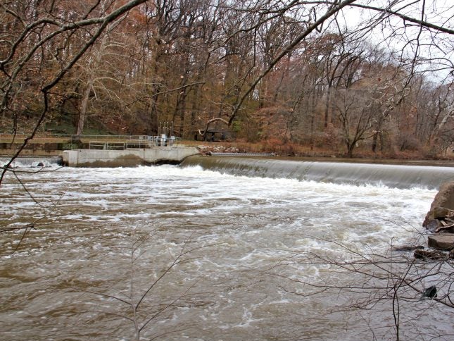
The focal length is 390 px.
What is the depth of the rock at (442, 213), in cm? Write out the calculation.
Opposite edges: (432, 212), (449, 212)
Real span ~ 36.3 cm
Apparent span = 449 - 432 = 17 px
Distance = focal length * real span / apparent span = 390 * 36.3 / 17 = 832.8 cm
